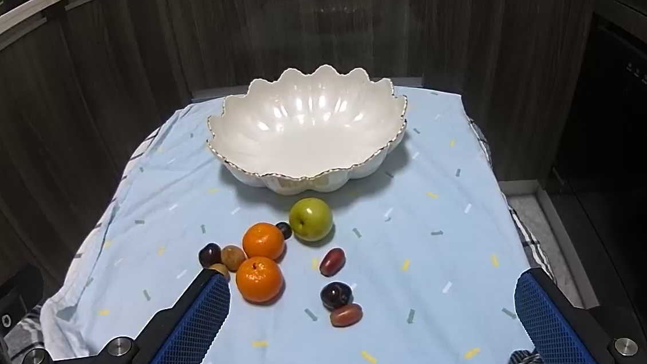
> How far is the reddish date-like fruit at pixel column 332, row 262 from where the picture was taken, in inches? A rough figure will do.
Estimated at 14 inches.
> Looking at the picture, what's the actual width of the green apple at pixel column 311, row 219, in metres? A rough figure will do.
Looks like 0.05 metres.
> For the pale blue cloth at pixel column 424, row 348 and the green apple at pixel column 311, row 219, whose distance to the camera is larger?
The farther one is the green apple.
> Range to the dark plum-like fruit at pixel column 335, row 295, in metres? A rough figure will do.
I'd estimate 0.31 metres.
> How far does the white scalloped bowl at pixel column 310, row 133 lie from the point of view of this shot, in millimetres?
Estimated at 551 millimetres.
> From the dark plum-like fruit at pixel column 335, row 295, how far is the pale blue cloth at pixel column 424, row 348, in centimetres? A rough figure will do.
I get 10 centimetres.
